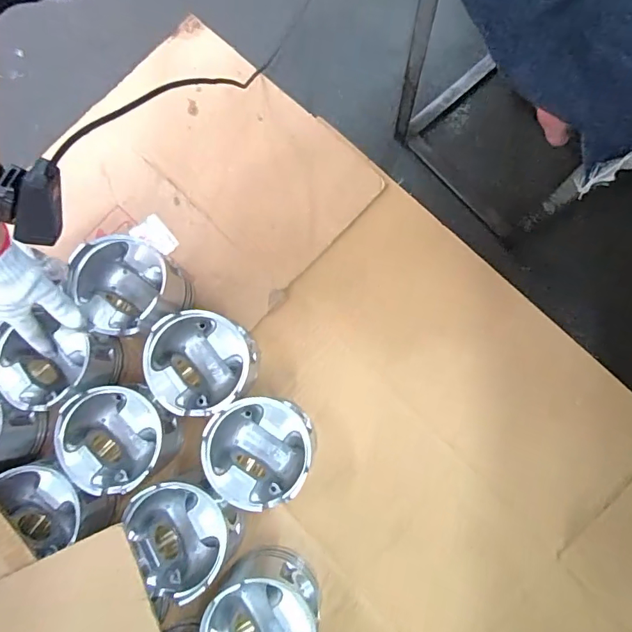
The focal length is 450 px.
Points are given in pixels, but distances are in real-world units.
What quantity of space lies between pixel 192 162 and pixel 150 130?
0.080 m

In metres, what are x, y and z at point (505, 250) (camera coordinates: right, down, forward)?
(0.296, -0.102, 0.703)

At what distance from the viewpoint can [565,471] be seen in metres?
0.521

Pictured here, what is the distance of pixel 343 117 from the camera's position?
2.482 feet

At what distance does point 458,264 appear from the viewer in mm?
567

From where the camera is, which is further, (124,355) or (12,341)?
(124,355)

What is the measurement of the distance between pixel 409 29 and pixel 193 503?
2.493 feet

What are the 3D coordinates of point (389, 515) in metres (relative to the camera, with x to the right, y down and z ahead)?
(0.087, 0.234, 0.528)

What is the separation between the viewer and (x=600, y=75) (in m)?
0.318

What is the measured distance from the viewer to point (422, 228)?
57.9cm

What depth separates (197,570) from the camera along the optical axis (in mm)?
479

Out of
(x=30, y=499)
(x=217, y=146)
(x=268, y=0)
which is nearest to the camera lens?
(x=30, y=499)

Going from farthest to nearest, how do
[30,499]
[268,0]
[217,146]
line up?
[268,0]
[217,146]
[30,499]

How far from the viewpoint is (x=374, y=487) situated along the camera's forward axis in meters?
0.531

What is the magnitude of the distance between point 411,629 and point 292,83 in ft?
2.604

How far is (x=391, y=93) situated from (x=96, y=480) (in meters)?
0.698

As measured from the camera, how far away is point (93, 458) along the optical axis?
475 mm

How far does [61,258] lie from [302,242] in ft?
1.030

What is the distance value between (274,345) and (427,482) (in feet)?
0.805

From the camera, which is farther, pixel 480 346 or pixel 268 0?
pixel 268 0

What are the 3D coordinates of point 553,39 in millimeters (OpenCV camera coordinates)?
(164, -191, 311)

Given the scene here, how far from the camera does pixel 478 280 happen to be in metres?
0.559

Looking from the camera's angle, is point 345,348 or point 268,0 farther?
point 268,0
